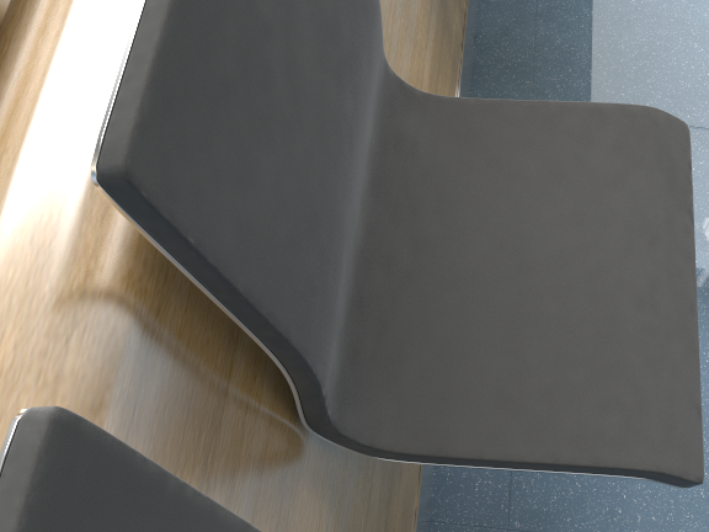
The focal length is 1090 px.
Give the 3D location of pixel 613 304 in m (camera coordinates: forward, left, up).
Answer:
(1.26, -0.30, -0.05)

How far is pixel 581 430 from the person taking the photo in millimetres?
1190

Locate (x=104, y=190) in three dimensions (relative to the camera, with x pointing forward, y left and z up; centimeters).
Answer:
(78, 18, 5)

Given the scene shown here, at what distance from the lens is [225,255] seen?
0.88 m

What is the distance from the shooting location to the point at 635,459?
1167 millimetres

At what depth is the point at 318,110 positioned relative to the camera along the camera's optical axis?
1067 mm

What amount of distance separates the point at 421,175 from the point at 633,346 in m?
0.34

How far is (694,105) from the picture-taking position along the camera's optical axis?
6.22 feet

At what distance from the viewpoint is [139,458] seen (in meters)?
0.76

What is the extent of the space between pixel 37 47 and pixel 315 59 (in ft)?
0.86

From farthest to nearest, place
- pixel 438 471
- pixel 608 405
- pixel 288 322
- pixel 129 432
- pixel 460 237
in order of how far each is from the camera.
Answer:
1. pixel 438 471
2. pixel 460 237
3. pixel 608 405
4. pixel 288 322
5. pixel 129 432

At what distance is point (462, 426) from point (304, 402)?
207 mm

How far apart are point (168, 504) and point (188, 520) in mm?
30

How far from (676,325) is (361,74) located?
1.53ft

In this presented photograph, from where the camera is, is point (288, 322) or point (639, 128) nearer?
point (288, 322)

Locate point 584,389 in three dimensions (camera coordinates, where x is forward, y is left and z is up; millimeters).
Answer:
(1212, -256, -138)

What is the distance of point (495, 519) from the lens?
155 cm

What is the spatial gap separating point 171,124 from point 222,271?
0.13 meters

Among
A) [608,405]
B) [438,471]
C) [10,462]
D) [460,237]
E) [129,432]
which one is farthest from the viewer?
[438,471]

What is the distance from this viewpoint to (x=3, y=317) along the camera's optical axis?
0.83m

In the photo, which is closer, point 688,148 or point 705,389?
point 688,148

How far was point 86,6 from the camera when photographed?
97 centimetres
